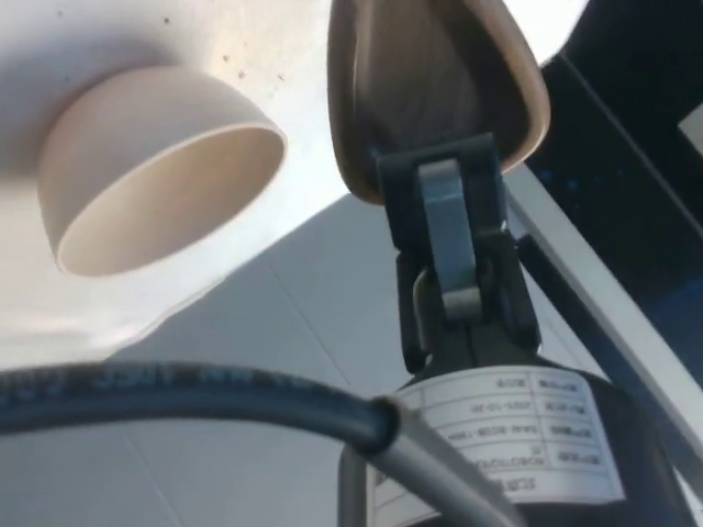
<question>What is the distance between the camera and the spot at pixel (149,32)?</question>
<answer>29.2 cm</answer>
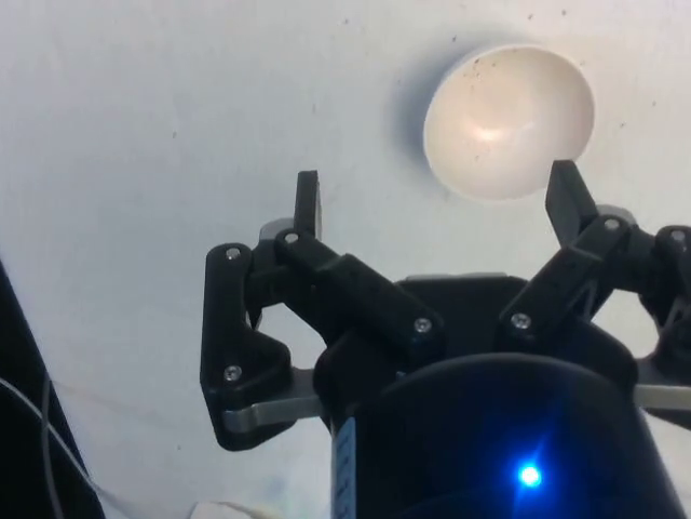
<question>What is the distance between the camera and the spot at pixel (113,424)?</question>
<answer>76.1 cm</answer>
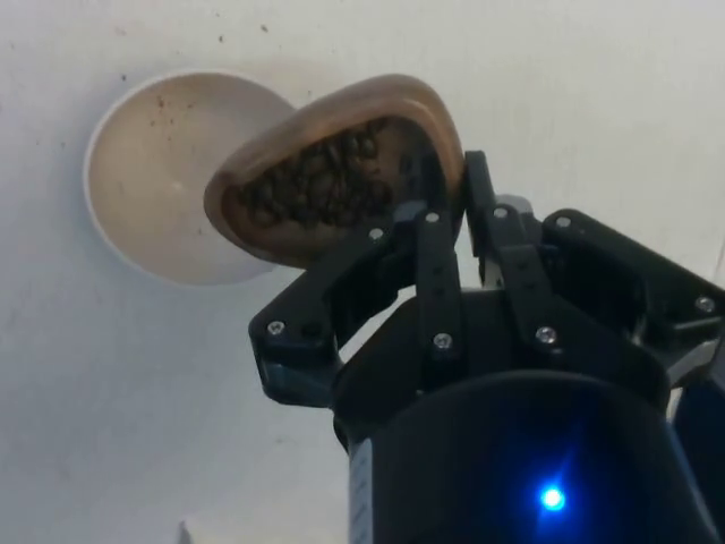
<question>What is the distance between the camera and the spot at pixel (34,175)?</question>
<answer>37.8 cm</answer>
